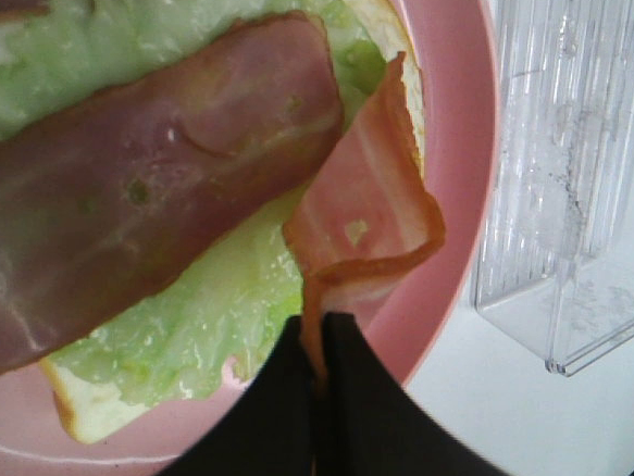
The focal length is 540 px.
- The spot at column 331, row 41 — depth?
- about 14.0 centimetres
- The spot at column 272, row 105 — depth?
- about 13.3 centimetres
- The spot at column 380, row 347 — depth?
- about 20.8 centimetres
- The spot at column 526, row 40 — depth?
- about 23.1 centimetres
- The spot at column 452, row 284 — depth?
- about 20.4 centimetres
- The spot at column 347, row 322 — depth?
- about 11.3 centimetres
